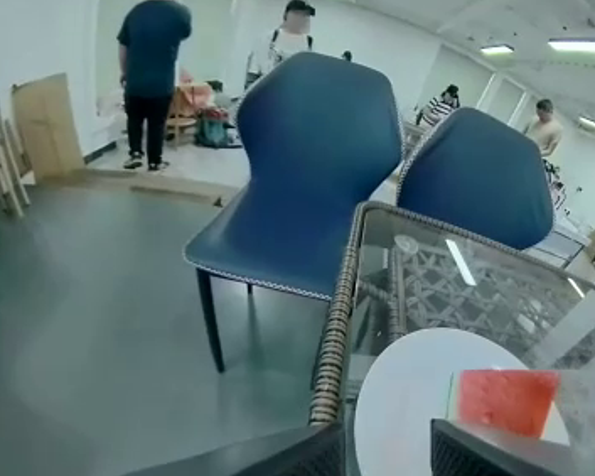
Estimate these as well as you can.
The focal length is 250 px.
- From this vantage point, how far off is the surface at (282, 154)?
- 738 mm
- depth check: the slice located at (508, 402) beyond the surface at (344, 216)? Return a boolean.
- false
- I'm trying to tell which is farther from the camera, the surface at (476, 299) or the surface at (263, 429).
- the surface at (263, 429)
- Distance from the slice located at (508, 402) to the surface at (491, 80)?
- 6744 mm
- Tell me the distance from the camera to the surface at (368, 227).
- 292 mm
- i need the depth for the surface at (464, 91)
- 4615 mm
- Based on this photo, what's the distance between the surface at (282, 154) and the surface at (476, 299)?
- 639 mm
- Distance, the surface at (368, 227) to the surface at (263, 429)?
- 668 mm
